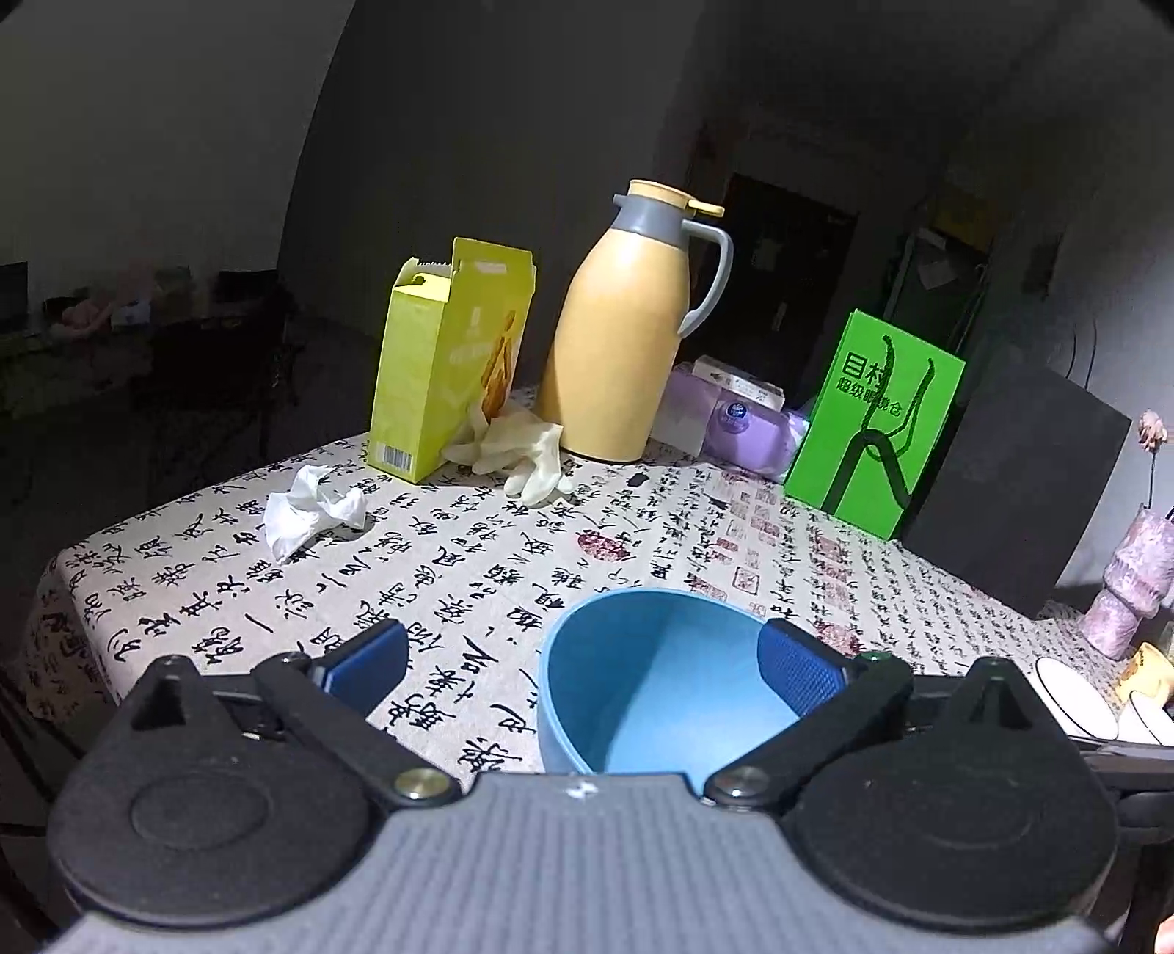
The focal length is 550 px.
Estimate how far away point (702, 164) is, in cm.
339.8
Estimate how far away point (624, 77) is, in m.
2.375
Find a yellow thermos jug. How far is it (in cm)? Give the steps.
Location: (624, 346)
Edges: (567, 291), (678, 346)
Apparent span = √((678 − 567)² + (346 − 291)²) = 124 px
Actual span ≈ 13.8 cm
Depth = focal length × actual span / apparent span = 550 × 13.8 / 124 = 61.2 cm
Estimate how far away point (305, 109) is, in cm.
192.5
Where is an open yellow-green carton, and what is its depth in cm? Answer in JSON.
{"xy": [441, 368], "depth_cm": 41.7}
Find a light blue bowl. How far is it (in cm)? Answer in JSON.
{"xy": [661, 683], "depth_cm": 28.1}
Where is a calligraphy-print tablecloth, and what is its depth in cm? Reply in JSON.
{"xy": [470, 558], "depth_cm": 37.7}
